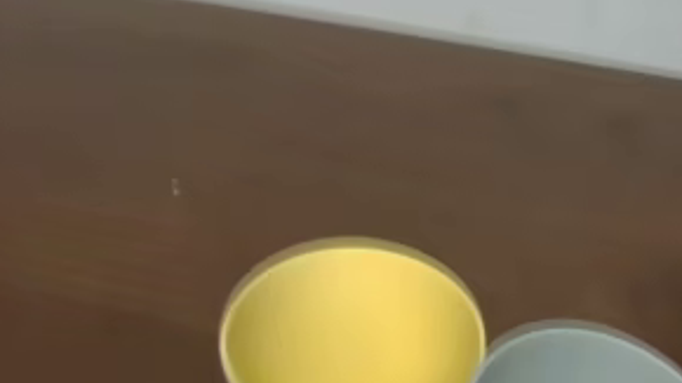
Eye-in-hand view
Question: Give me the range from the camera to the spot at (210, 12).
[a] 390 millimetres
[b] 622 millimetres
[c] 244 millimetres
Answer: b

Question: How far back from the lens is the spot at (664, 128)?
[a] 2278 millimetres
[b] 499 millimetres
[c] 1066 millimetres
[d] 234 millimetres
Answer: b

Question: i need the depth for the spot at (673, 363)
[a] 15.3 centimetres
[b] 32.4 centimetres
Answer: b

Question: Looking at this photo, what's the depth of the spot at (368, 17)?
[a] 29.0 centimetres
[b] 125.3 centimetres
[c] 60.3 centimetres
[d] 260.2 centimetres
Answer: c

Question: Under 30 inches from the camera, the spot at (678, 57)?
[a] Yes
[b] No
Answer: a

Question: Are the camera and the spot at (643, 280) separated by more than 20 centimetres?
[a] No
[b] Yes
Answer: b

